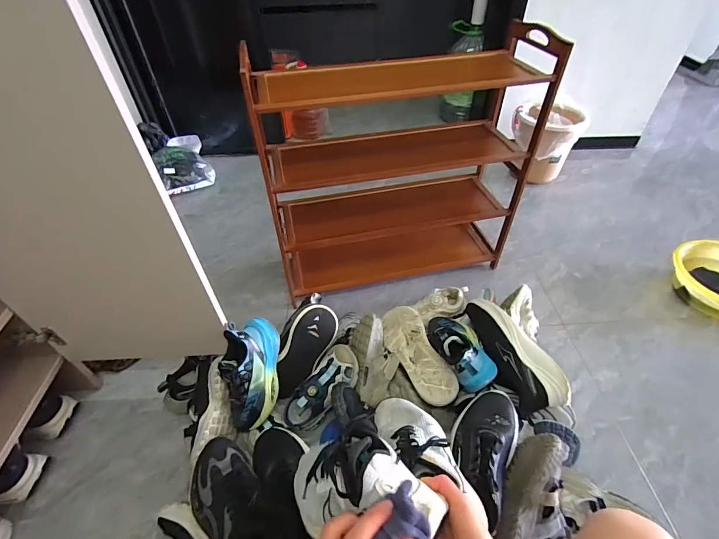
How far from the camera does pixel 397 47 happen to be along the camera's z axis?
238.9 centimetres

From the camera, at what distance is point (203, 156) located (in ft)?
5.36

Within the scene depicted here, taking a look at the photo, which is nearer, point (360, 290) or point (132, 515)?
point (132, 515)

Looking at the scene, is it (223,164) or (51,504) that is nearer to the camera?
(51,504)

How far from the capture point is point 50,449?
80.3 cm

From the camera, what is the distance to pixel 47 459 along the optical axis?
0.79 meters

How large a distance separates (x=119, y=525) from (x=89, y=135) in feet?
2.78

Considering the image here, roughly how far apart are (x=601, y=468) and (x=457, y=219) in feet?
2.35

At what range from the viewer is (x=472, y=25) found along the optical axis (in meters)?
1.68

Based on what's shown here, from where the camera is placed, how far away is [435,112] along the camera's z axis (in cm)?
193.9

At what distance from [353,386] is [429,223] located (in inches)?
23.37

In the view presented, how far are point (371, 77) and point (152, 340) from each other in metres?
0.93

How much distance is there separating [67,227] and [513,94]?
5.261 ft

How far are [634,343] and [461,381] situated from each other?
1.770 ft

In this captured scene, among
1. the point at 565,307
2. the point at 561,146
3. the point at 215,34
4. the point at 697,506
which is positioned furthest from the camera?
the point at 215,34

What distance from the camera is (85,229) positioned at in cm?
88.0

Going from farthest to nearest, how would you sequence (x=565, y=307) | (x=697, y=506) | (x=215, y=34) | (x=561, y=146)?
(x=215, y=34)
(x=561, y=146)
(x=565, y=307)
(x=697, y=506)

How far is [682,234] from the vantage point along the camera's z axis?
4.148 ft

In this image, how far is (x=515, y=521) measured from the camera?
1.967ft

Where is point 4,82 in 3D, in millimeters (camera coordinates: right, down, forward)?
(-670, -354, 697)

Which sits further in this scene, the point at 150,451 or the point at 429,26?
the point at 429,26

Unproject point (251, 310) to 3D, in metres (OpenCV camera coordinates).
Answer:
(-0.315, 0.119, 1.068)

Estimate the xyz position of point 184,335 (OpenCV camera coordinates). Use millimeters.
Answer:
(-532, 202, 1117)
